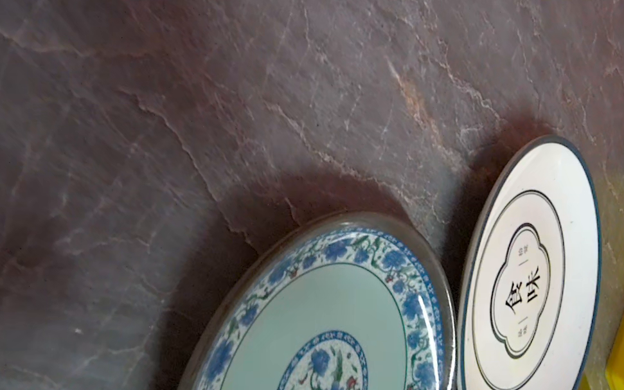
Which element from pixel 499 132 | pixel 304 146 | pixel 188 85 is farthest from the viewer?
pixel 499 132

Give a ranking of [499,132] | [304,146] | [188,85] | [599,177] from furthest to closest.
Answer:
[599,177] → [499,132] → [304,146] → [188,85]

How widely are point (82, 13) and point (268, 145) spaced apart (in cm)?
7.4

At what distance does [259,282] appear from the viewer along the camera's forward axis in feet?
0.489

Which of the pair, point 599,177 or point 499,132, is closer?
point 499,132

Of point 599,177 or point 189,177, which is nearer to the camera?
point 189,177

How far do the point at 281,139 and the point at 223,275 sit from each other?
51mm

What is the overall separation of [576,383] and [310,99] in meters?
0.288

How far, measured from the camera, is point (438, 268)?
20.7 cm

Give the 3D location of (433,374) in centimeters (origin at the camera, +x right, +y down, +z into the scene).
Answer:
(5.7, 8.1, 22.5)

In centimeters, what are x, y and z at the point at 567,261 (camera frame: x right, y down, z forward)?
(17.6, 4.3, 33.9)

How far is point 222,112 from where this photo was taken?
0.143 metres

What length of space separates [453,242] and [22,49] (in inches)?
8.62

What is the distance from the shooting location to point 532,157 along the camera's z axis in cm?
27.1

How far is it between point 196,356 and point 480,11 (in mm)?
222

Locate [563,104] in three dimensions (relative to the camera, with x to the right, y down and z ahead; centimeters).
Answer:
(17.2, -6.0, 33.1)

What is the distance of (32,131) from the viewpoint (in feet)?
0.342

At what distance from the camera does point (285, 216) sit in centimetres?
16.7

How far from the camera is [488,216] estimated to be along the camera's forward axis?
0.753 ft

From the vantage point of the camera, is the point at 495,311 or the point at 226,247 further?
the point at 495,311

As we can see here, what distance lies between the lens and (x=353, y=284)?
19.1 centimetres

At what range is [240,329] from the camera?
15.1cm
